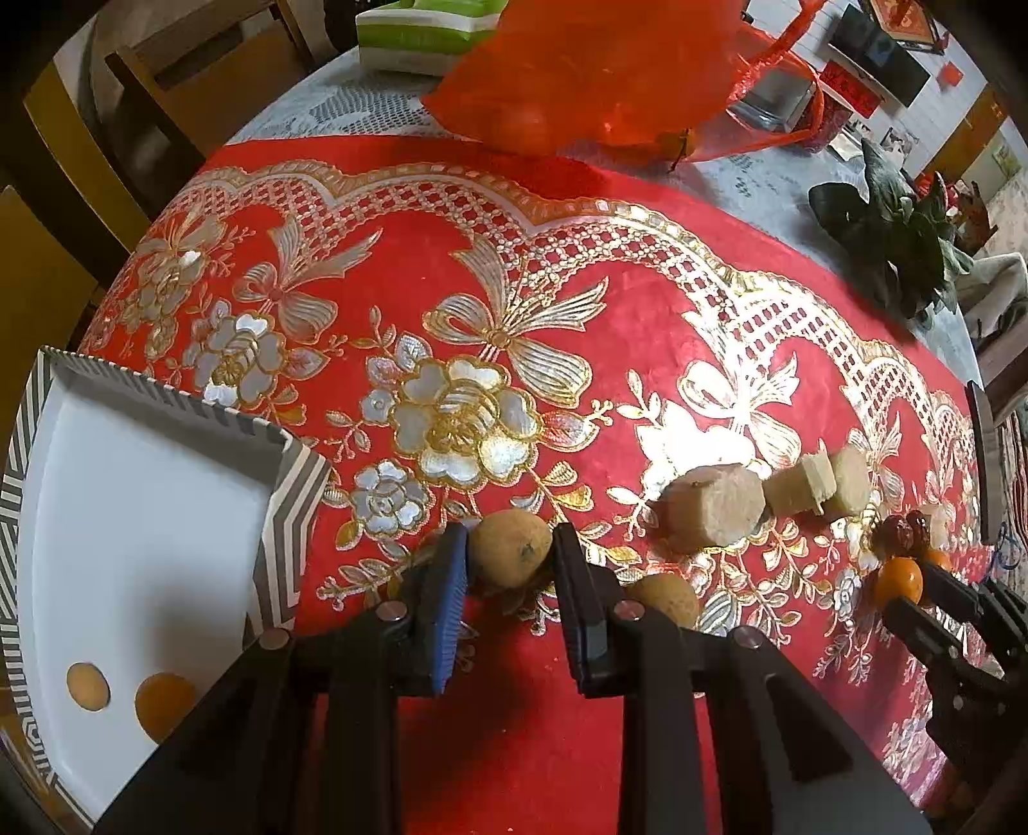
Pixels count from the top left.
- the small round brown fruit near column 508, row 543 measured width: 2.1 centimetres
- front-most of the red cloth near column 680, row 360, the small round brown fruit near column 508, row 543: the small round brown fruit
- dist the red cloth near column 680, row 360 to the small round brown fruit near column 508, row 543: 10.4 centimetres
